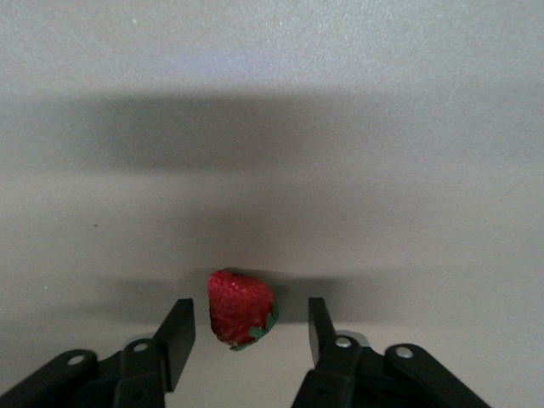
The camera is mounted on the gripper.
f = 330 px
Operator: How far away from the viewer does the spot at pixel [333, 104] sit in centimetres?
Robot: Roughly 12.7cm
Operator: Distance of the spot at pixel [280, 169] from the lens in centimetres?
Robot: Roughly 13.6cm
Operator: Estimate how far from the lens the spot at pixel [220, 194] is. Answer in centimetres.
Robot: Roughly 14.0cm
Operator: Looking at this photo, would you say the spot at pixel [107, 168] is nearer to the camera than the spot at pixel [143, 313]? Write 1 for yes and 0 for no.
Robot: 1
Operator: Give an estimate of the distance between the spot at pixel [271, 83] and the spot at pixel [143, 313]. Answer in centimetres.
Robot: Roughly 12.5cm
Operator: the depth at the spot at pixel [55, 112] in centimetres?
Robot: Roughly 13.0cm
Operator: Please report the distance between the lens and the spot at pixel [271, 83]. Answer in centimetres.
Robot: Roughly 12.5cm
